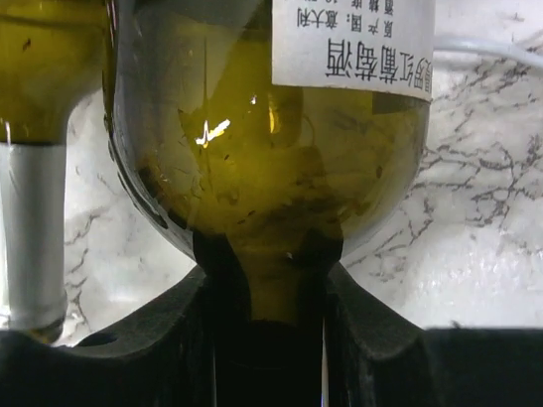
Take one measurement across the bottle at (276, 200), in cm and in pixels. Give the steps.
Physical size ≈ 6.4 cm
Opposite edges: (134, 200), (399, 200)
Size in pixels = 399 - 134 = 265 px
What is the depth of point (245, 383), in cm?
11.0
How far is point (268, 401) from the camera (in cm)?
11.1
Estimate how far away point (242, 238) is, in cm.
9.6
